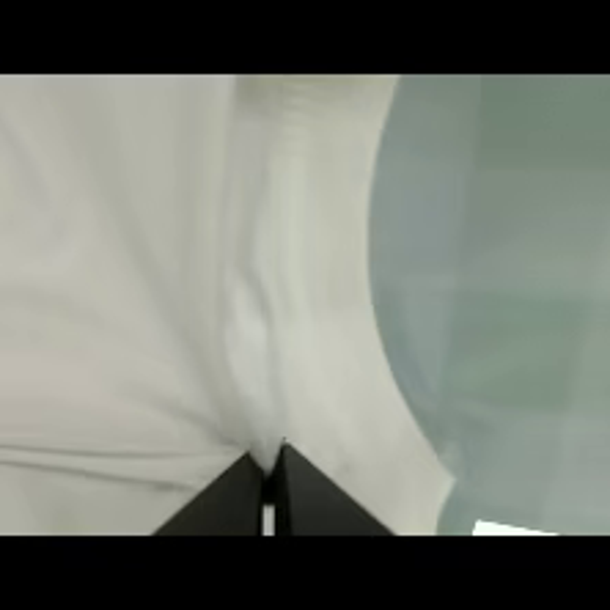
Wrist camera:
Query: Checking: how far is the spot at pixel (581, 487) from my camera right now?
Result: 22.4 centimetres
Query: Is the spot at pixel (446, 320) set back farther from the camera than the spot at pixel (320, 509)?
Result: Yes
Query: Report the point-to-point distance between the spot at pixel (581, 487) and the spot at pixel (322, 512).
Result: 12.5 centimetres
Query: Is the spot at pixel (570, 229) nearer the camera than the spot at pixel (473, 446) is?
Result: Yes
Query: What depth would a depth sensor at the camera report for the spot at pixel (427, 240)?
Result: 20.2 centimetres
